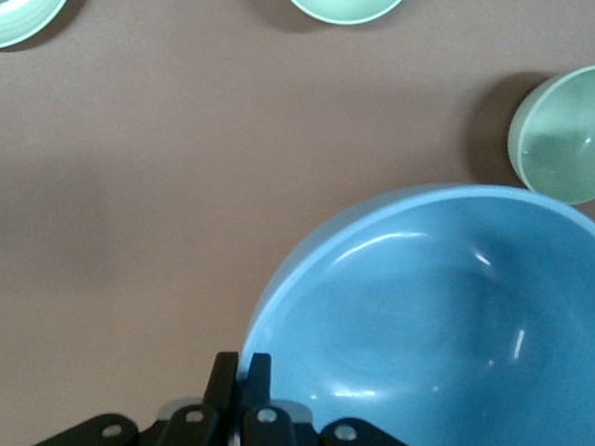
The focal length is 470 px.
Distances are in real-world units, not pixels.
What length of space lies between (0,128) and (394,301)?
0.43m

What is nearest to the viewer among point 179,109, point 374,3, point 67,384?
point 374,3

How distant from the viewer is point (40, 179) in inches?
18.09

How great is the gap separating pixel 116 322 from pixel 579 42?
571 mm

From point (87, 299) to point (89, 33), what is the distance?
0.28m

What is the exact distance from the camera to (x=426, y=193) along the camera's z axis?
0.13 metres

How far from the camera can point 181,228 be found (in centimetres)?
49.5

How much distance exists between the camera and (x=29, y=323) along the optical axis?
0.51m

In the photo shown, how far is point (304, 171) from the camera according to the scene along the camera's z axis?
493mm

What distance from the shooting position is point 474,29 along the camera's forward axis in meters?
0.47

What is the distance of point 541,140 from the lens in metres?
0.51

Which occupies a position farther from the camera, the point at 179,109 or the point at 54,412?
the point at 54,412

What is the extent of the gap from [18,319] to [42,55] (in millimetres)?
285

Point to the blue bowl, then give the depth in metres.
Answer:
(463,335), 0.193 metres

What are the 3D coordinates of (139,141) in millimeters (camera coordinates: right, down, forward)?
(-157, -81, 460)

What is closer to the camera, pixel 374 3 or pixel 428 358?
pixel 428 358

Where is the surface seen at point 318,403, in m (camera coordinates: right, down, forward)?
(0.008, 0.072, 0.190)

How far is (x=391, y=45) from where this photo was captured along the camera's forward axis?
1.523 ft
